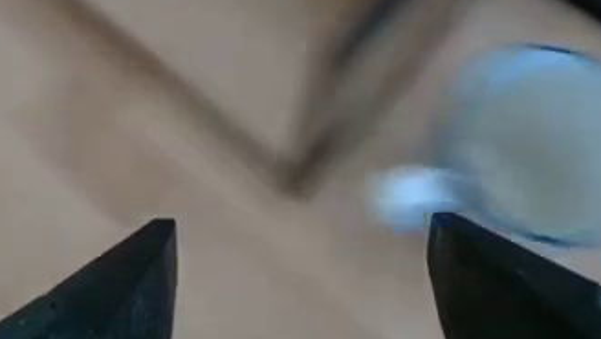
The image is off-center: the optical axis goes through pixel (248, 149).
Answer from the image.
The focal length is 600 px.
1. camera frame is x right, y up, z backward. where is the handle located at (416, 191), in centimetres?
[9.8, -2.4, -34.4]
